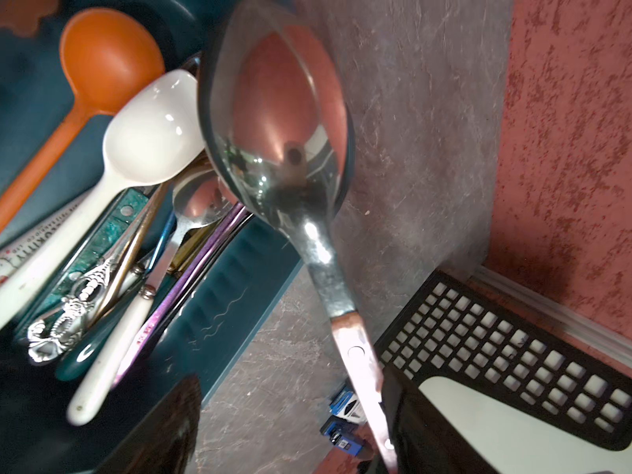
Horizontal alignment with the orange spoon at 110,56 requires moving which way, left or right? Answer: left
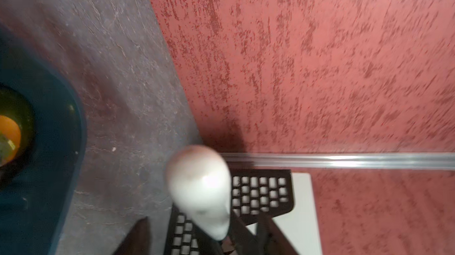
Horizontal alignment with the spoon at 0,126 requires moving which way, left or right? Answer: left
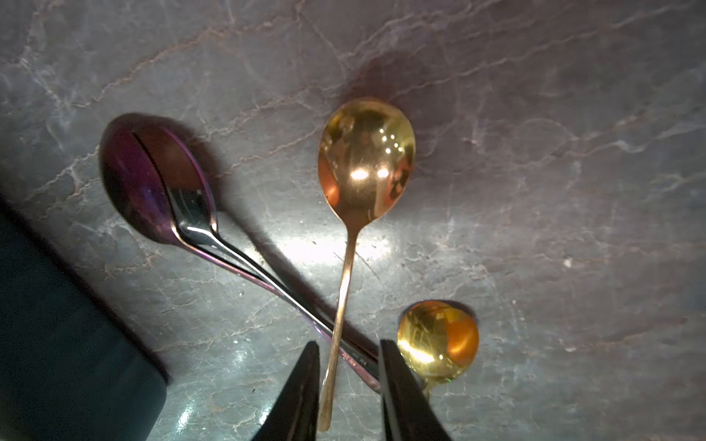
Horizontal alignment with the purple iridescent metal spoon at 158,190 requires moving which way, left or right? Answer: left
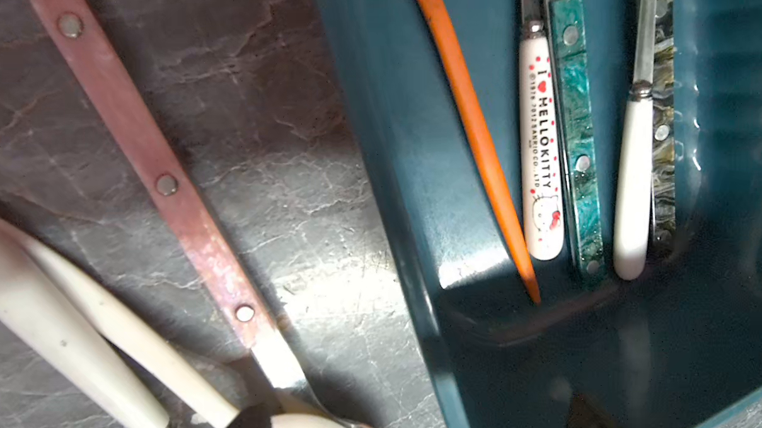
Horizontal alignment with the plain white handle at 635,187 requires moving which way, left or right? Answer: right
